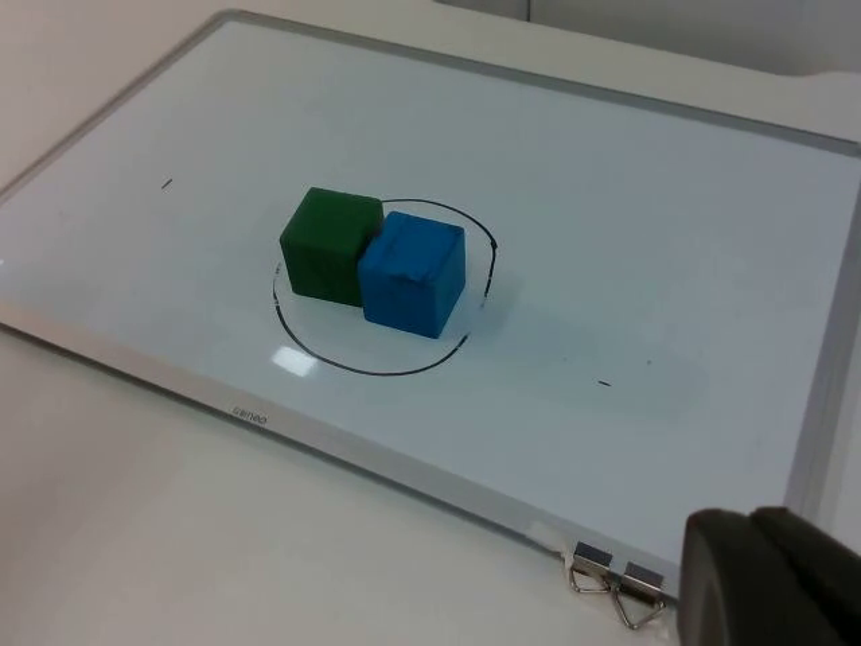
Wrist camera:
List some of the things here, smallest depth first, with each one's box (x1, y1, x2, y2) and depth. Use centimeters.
blue cube: [358, 211, 465, 338], 45.6 cm
green cube: [280, 188, 383, 307], 47.8 cm
whiteboard: [0, 20, 861, 595], 48.6 cm

